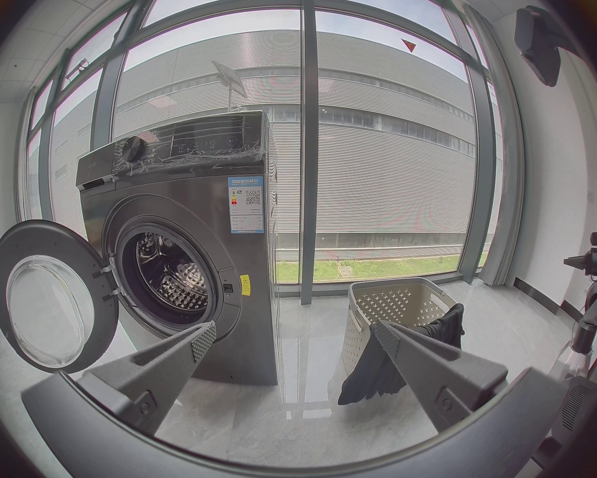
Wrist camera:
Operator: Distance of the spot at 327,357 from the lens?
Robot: 25.7 inches
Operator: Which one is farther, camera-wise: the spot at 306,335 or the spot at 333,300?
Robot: the spot at 333,300
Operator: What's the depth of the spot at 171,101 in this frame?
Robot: 27.8 inches
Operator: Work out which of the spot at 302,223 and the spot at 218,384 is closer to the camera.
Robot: the spot at 218,384
